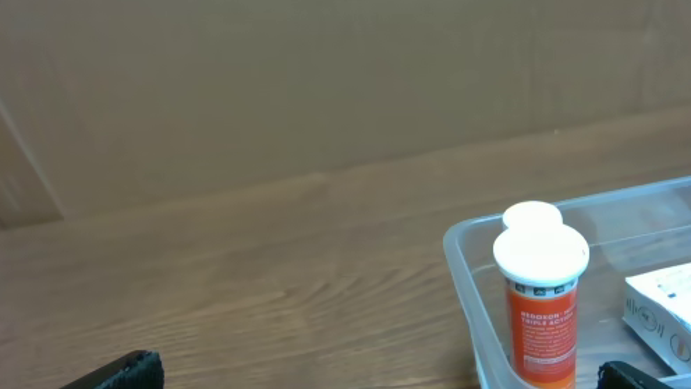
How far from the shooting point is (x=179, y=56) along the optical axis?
0.564m

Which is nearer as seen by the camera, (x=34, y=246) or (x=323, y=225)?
(x=323, y=225)

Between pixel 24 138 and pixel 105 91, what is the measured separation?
0.131m

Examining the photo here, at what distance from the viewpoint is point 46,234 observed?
0.627 metres

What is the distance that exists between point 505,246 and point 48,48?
597 millimetres

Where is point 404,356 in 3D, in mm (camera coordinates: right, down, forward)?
(42, 113, 308)

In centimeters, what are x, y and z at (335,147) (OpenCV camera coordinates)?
(-1.2, -6.3, 61.3)

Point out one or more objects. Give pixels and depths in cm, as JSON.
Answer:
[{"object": "brown cardboard wall", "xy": [347, 62], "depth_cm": 56.6}, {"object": "orange bottle", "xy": [541, 313], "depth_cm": 16.1}]

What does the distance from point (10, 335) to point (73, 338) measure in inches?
3.01

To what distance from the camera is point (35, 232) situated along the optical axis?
2.115 feet

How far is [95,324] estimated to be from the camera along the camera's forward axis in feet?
1.384

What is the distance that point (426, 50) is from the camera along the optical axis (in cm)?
56.1

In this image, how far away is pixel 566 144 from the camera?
0.549 meters

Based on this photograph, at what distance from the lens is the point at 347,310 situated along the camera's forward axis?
36.3 centimetres

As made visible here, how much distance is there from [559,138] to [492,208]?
18.8 centimetres

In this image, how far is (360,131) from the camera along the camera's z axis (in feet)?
1.984

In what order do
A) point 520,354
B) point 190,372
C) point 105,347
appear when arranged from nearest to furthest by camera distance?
1. point 520,354
2. point 190,372
3. point 105,347
